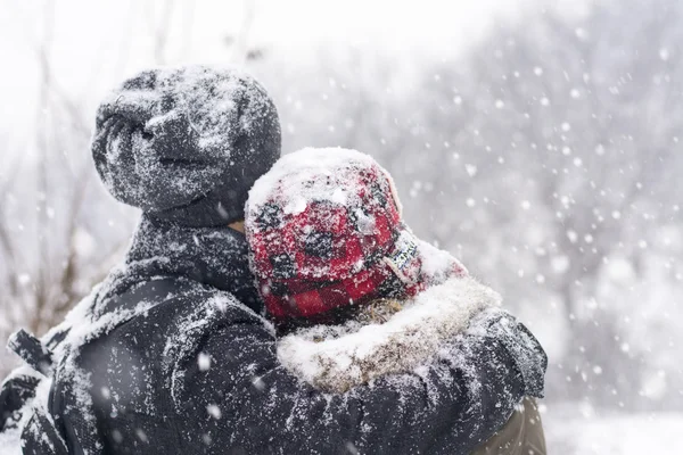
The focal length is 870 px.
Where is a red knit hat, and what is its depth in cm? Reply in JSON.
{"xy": [331, 236], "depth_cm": 100.2}
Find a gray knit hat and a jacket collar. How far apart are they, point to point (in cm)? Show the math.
Gray knit hat: pixel (186, 143), depth ~ 103.2 cm
Jacket collar: pixel (186, 261), depth ~ 105.4 cm
Gap in the image plane ~ 14.0 cm
Depth gap = 105.4 - 103.2 = 2.2 cm
Distance = sqrt(gap in the image plane**2 + depth gap**2) = sqrt(14.0**2 + 2.2**2) = 14.2 cm
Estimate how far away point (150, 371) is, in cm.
97.6
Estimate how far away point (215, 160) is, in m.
1.05
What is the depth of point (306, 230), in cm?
100.2
